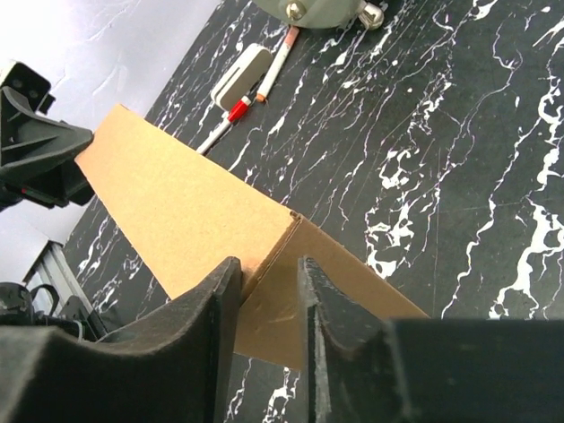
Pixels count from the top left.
Query: Does the hand's line of travel pass the box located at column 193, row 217 at a distance of 5.1 centimetres or less?
Result: yes
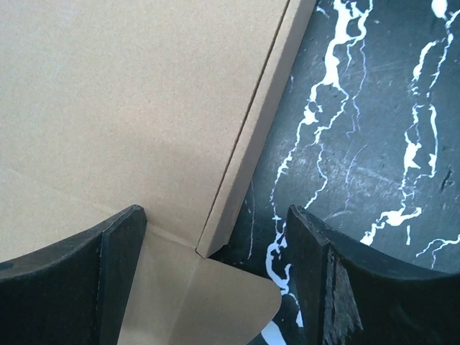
Query: Does the hand's line of travel pass the box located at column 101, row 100 at a distance of 3.4 centimetres or less?
Result: no
